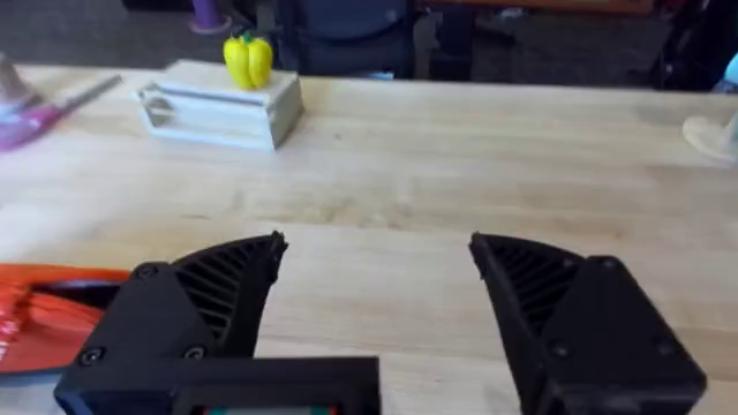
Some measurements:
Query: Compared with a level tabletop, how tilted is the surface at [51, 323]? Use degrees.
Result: 81 degrees
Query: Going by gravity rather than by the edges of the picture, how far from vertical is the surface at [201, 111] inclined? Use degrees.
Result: 17 degrees
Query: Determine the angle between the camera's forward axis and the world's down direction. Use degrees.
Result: 44 degrees
